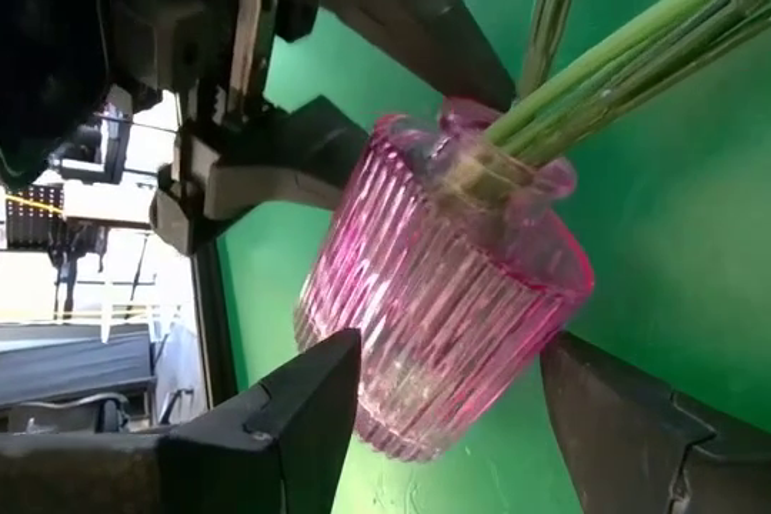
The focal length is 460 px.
In the gripper's frame, the pink vase at (457, 299) sits relative to its pointing line, up or down, at 2 cm up.
